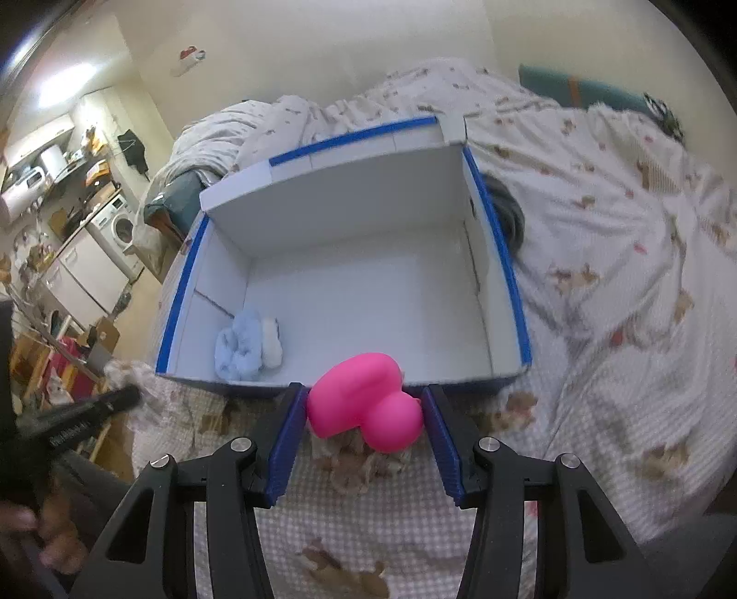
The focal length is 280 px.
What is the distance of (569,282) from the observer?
0.282m

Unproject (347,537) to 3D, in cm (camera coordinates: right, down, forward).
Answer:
(-1.5, 17.6, 18.0)

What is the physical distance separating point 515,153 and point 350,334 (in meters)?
0.562

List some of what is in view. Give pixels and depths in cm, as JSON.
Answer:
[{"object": "patterned checked quilt", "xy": [599, 277], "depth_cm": 26.5}, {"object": "pink soft toy", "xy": [364, 401], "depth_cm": 10.5}, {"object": "light blue fluffy scrunchie", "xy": [242, 343], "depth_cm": 30.2}]

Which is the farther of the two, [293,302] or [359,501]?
[293,302]

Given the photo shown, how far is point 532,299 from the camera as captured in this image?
0.293 meters

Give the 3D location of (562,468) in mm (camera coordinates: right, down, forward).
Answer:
(56, 43, 58)

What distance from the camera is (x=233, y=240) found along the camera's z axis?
0.375m

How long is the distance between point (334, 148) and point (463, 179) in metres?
0.301

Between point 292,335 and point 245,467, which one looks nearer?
point 245,467

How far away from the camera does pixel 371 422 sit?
10.3 centimetres

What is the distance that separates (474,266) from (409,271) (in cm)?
7.9

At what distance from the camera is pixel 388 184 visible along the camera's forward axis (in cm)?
29.2

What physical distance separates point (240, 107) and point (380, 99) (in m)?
0.697

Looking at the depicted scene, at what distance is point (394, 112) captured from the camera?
872mm

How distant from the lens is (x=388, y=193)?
30.5cm

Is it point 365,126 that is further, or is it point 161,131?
point 161,131

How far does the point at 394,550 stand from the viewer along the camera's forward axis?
0.163 meters
